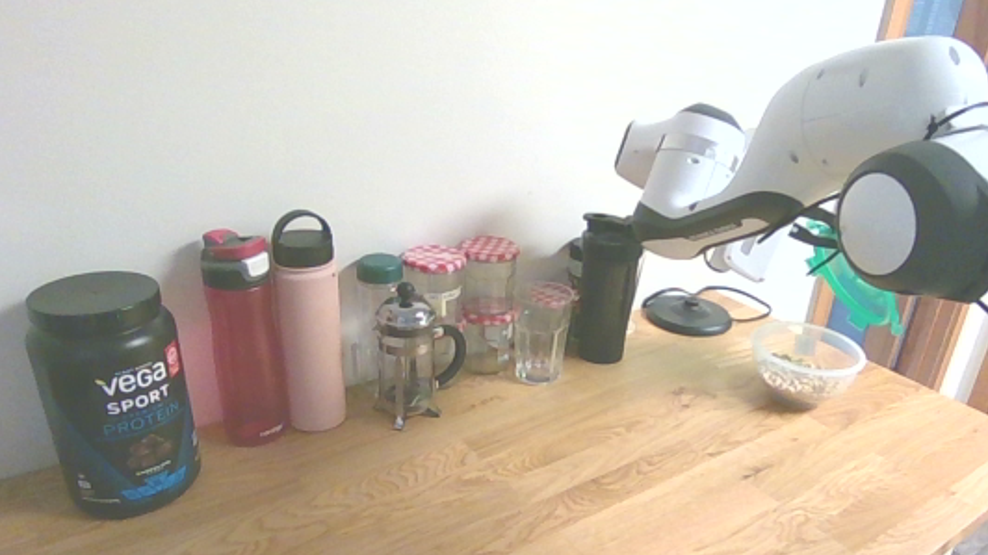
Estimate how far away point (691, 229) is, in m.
0.76
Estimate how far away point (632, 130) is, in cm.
90.5
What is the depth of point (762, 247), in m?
0.97
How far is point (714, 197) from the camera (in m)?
0.71
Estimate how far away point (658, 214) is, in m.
0.82
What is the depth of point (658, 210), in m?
0.83
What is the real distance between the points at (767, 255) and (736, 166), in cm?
33.6
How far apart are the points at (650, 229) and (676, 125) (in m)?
0.13
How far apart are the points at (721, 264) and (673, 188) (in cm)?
20.1
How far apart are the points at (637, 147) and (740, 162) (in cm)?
25.0
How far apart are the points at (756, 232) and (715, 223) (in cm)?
4.0
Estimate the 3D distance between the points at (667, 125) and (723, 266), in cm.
22.7
